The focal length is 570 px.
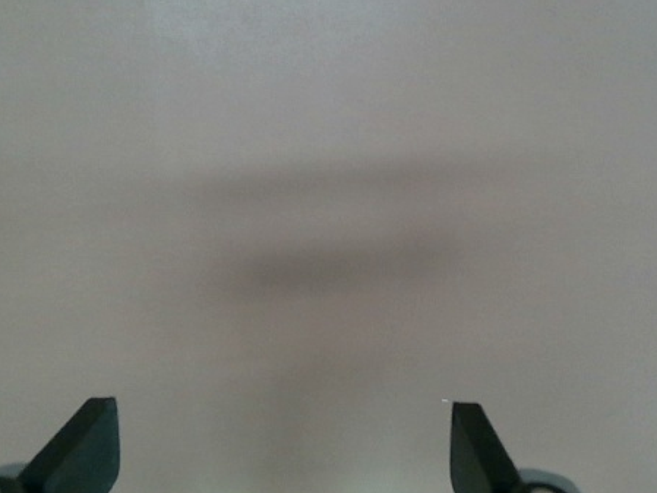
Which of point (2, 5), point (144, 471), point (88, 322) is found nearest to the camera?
point (2, 5)

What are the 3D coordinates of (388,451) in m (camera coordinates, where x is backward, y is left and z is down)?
(-0.655, -0.068, 0.230)

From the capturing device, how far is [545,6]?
0.517m

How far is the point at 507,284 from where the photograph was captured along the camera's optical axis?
1.970ft

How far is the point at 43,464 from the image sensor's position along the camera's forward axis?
0.119 metres

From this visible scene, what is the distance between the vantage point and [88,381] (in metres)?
0.609

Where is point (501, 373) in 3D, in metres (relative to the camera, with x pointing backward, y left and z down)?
(-0.632, -0.190, 0.139)

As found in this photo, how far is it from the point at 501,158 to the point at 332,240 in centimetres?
18.7

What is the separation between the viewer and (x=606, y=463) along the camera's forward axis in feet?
2.217

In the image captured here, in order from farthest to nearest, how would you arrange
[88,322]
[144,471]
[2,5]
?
[144,471] → [88,322] → [2,5]

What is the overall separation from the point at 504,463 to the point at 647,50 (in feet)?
1.801

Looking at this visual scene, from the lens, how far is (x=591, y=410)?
2.142ft

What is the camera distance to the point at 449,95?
53.7cm

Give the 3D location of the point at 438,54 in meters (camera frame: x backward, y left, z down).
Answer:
(-0.525, -0.104, -0.182)

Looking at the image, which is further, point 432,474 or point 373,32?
point 432,474

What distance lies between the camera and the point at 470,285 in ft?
1.965

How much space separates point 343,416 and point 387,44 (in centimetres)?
39.6

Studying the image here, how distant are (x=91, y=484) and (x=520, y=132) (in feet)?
1.672

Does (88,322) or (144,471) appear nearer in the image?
(88,322)

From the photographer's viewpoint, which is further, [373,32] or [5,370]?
[5,370]

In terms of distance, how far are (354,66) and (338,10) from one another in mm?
52

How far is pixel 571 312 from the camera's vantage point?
61.5 cm

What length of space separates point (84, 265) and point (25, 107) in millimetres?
162
